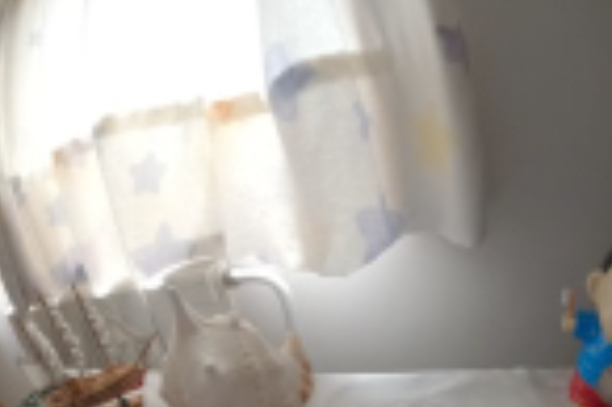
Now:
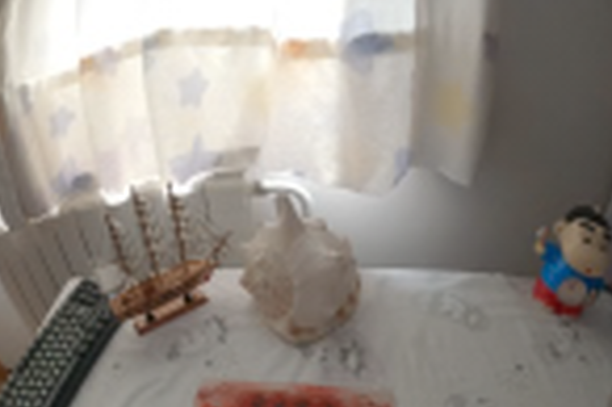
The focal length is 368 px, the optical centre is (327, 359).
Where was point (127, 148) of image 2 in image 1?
[104, 241]
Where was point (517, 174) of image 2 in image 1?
[548, 222]
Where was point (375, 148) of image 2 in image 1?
[325, 215]
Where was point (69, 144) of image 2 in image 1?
[67, 233]
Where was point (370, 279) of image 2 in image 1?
[327, 387]
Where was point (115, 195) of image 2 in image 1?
[98, 287]
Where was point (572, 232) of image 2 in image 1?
[611, 286]
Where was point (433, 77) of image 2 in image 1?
[406, 110]
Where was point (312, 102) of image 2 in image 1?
[253, 171]
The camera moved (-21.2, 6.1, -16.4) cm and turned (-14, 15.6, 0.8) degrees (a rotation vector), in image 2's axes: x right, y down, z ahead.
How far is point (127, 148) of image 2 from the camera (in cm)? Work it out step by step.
In image 1: (104, 241)
Lens distortion: too large to triangulate
Depth ≈ 58.0 cm
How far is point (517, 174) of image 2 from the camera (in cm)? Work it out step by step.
In image 1: (548, 222)
Lens distortion: too large to triangulate
Depth ≈ 70.6 cm
